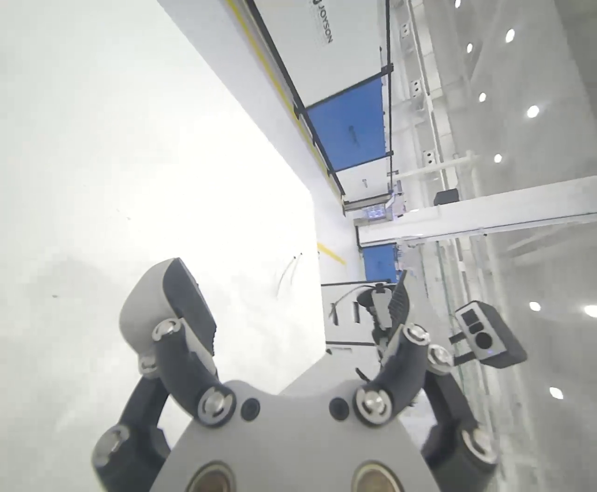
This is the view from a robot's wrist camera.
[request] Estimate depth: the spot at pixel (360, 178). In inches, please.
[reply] 134.3 in
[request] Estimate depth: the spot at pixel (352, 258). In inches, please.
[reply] 165.4 in
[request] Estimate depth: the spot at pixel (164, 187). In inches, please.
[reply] 10.2 in
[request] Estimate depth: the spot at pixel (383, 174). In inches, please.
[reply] 129.0 in
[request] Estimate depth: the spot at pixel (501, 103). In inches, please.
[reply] 148.4 in
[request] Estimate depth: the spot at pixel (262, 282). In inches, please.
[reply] 17.0 in
